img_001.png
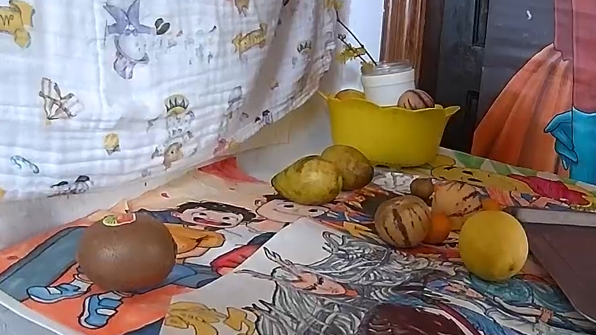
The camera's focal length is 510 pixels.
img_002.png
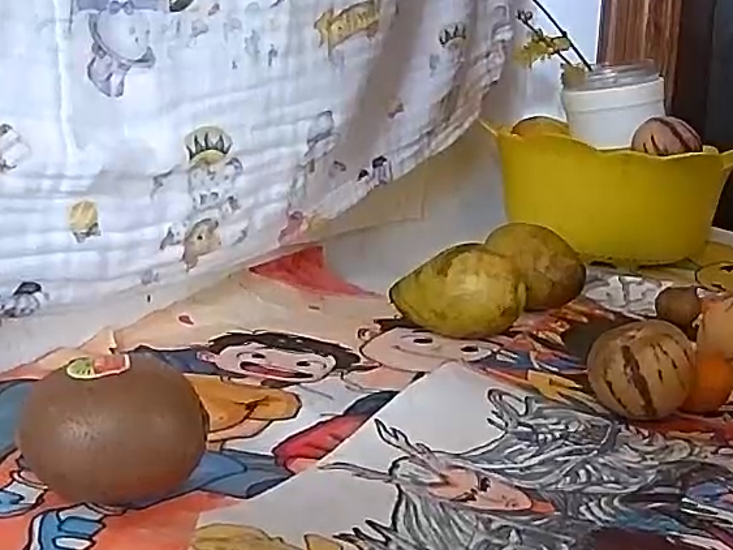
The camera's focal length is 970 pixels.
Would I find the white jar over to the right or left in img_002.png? right
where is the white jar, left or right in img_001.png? right
